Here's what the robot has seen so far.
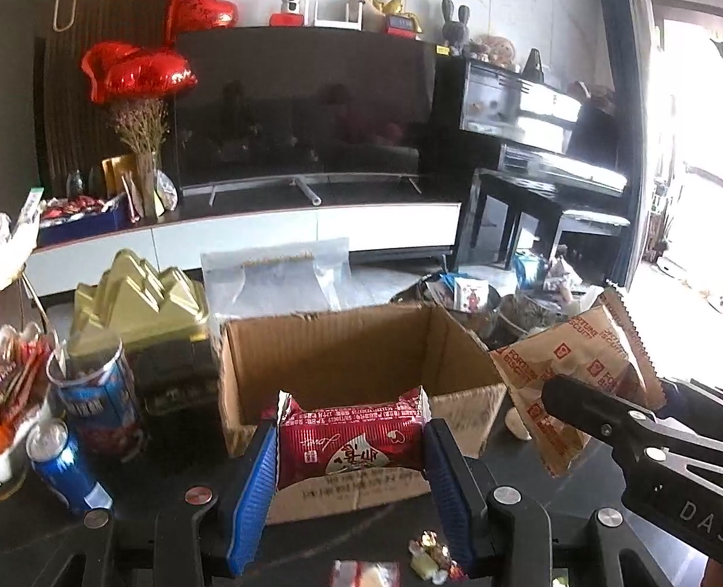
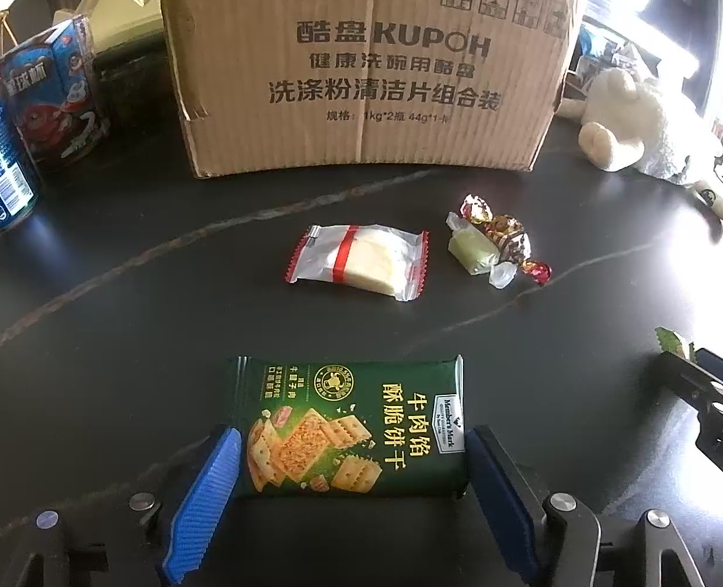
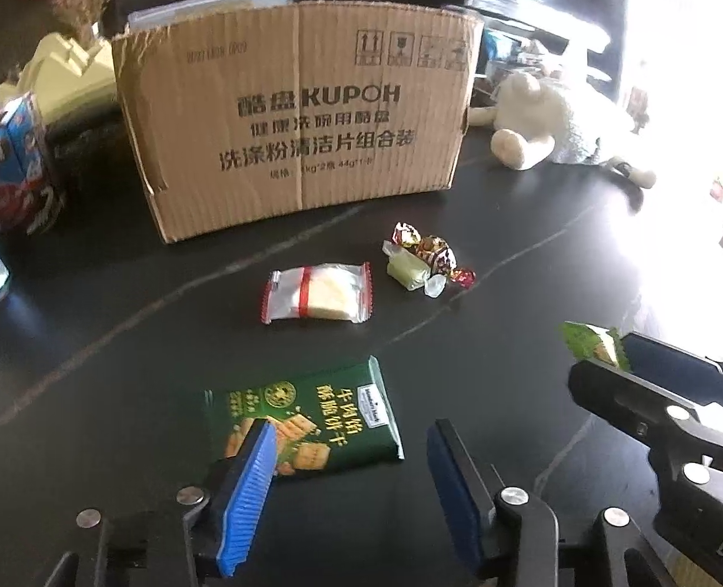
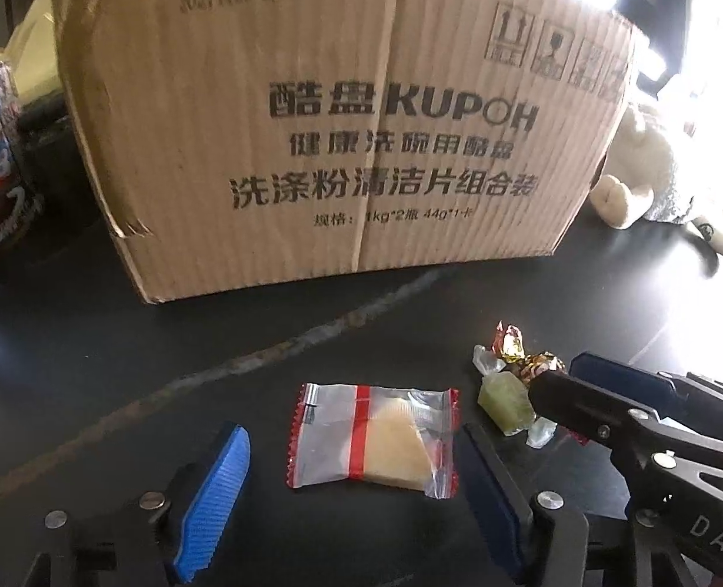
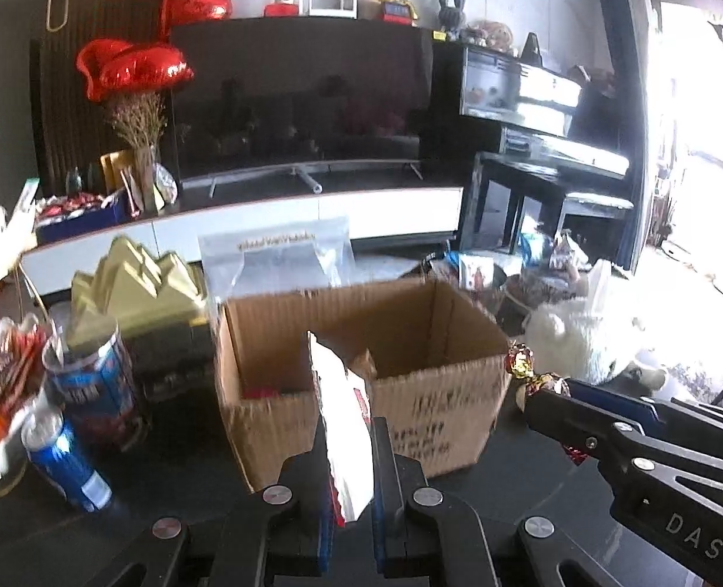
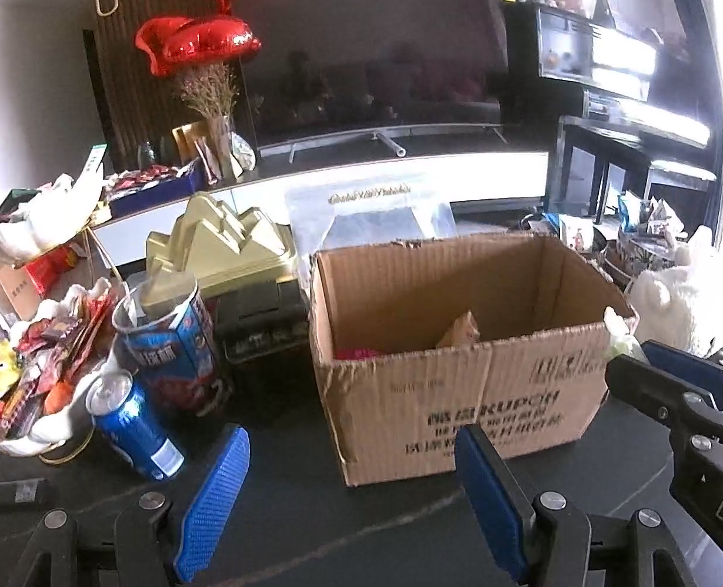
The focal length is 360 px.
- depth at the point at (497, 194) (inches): 55.9
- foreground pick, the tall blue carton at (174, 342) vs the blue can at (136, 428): blue can
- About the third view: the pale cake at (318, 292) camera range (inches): 7.9
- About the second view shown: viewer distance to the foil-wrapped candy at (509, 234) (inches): 6.7
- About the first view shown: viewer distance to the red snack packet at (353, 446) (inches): 4.2
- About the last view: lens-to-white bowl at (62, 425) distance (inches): 9.3
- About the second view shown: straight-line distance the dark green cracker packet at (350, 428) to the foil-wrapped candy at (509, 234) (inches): 4.8
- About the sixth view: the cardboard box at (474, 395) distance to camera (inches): 8.7
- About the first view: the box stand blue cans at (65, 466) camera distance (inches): 8.5
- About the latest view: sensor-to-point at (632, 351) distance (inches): 5.0
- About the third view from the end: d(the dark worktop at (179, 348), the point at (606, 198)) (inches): 12.4
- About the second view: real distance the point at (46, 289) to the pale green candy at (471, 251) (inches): 9.4
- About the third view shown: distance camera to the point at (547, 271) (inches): 9.7
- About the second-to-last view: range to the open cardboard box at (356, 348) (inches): 15.7
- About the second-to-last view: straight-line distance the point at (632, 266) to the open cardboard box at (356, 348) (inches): 87.2
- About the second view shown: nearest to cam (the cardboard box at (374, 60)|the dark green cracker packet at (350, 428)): dark green cracker packet
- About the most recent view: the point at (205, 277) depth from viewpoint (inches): 15.7
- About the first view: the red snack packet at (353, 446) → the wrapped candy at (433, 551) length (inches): 10.2
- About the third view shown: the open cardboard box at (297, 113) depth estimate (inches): 7.9
